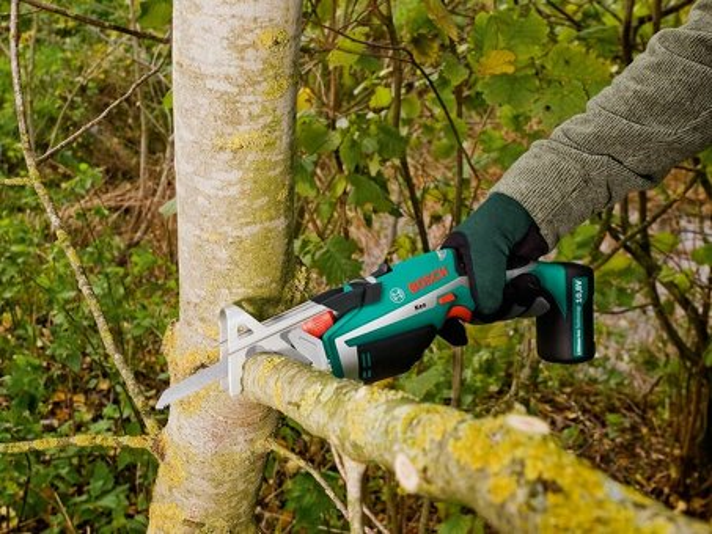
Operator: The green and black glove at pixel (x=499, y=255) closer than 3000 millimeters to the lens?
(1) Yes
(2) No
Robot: (1)
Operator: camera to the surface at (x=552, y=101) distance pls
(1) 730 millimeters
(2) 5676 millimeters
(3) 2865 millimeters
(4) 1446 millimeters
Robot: (4)
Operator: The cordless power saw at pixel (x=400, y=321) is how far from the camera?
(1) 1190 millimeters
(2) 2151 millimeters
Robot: (1)
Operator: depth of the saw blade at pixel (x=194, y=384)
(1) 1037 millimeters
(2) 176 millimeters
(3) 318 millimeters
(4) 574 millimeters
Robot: (1)
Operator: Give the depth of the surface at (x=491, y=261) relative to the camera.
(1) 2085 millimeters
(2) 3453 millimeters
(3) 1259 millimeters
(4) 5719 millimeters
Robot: (3)
